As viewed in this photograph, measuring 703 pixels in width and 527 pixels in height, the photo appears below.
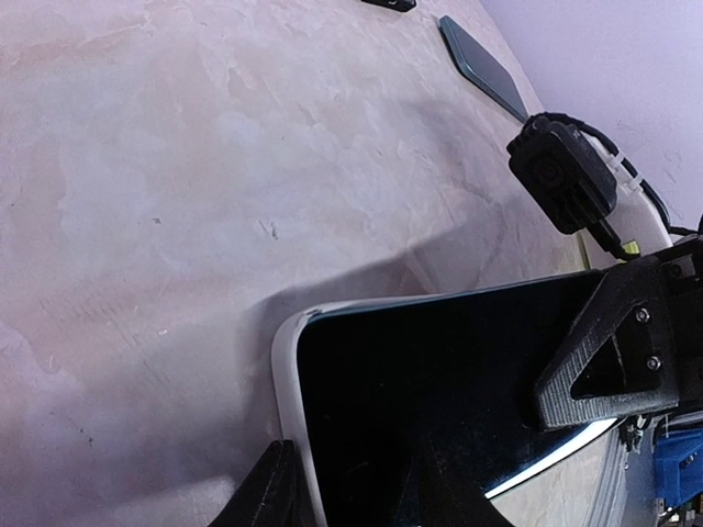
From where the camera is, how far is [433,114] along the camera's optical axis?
0.221m

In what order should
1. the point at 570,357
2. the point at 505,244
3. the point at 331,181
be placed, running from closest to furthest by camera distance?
the point at 570,357 < the point at 331,181 < the point at 505,244

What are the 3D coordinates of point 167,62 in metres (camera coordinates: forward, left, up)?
(0.107, 0.061, 0.067)

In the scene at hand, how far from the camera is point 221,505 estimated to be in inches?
3.19

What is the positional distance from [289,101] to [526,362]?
12.9 centimetres

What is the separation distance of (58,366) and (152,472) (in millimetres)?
32

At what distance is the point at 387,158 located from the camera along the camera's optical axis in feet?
0.563

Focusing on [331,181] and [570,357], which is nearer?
[570,357]

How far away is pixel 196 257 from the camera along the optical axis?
0.323 ft

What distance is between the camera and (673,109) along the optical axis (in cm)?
42.9

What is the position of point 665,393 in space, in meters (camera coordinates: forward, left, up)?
(0.116, -0.127, -0.053)

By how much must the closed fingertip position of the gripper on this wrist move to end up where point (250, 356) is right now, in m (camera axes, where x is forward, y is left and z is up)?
(0.007, 0.029, 0.026)

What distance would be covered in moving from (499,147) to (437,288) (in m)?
0.177

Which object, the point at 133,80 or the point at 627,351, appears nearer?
the point at 133,80

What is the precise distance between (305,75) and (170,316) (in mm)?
115

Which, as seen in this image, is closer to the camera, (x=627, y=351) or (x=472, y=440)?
(x=472, y=440)

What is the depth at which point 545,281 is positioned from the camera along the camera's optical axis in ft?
0.438

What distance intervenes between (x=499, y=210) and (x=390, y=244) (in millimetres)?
124

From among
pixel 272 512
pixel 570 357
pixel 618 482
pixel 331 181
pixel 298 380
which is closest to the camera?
pixel 272 512

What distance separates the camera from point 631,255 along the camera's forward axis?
0.158 m

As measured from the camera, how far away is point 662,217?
0.144 meters

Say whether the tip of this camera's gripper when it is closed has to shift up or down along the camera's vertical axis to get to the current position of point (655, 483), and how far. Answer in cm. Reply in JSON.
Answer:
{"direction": "down", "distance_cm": 39.5}

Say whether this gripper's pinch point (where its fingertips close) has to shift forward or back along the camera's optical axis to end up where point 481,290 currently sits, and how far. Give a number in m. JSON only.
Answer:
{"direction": "forward", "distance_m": 0.030}

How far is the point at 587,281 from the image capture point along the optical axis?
0.461ft

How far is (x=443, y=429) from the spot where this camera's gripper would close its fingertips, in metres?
0.027

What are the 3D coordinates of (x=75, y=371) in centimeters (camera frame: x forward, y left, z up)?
(6.9, 6.2, -2.4)

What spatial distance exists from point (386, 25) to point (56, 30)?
201 mm
